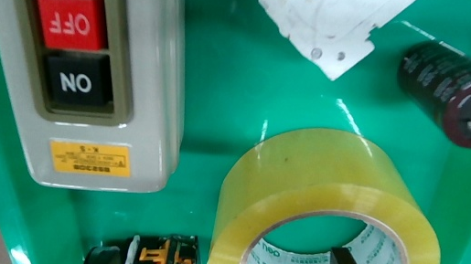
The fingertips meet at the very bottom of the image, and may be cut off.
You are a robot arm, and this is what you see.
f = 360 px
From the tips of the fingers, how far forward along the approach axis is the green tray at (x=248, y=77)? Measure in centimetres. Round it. 2 cm forward.
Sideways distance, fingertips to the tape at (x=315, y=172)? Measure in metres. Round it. Around 0.04 m right.
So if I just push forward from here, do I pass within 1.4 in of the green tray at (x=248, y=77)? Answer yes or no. no
